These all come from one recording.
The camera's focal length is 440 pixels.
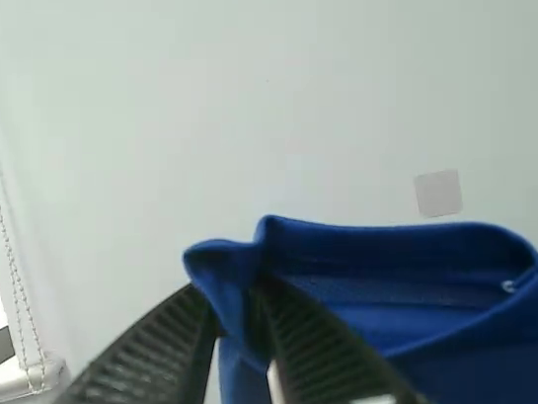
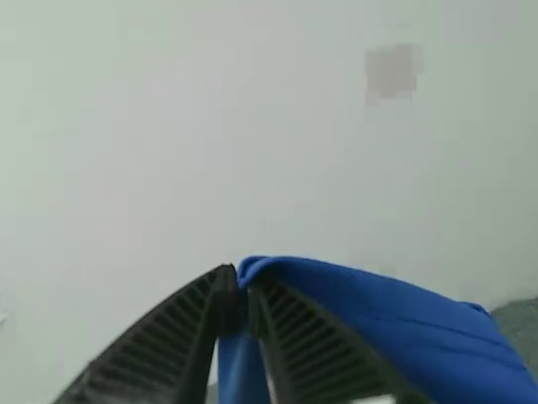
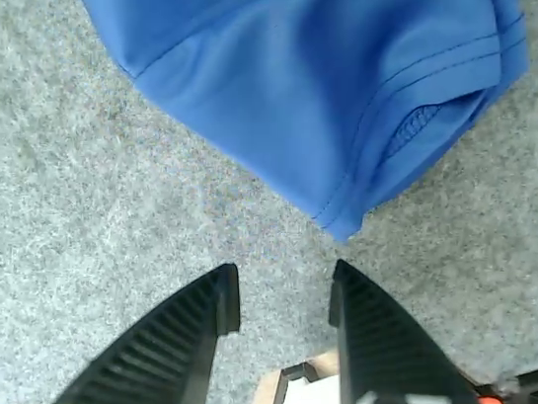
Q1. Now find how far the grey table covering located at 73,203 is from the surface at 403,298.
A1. 16.5 cm

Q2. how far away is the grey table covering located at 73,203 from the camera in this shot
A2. 20.3 cm

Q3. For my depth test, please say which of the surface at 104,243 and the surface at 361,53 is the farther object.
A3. the surface at 104,243

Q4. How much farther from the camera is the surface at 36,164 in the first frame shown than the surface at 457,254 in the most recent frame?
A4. 37.3 cm

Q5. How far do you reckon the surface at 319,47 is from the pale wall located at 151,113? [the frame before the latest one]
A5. 19.6 cm

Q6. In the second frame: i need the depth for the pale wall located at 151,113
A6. 48.3 cm

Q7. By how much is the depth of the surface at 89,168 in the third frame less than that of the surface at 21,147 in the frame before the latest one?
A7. 28.1 cm

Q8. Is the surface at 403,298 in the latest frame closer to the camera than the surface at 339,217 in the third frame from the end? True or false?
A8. true

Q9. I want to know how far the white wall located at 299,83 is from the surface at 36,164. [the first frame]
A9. 36.2 cm

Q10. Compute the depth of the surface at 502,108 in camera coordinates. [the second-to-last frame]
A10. 54.5 cm

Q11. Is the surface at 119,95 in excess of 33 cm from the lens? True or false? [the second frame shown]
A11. true

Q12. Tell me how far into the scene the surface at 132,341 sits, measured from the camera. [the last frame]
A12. 9.6 cm

